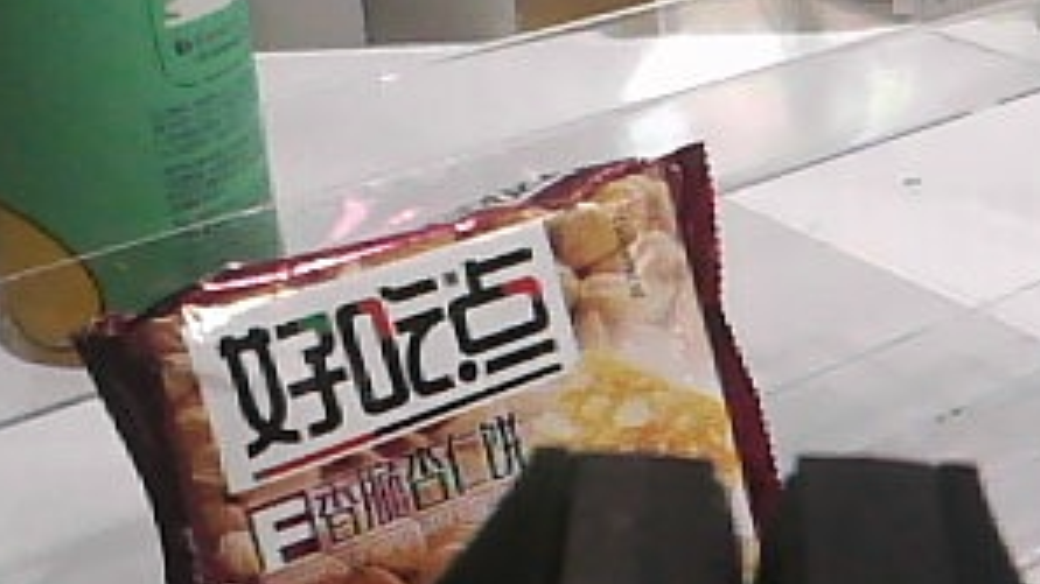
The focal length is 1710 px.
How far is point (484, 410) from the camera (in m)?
0.362
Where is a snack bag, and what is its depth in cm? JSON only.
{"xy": [327, 414], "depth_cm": 34.3}
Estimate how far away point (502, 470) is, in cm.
36.5
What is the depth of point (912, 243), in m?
0.661
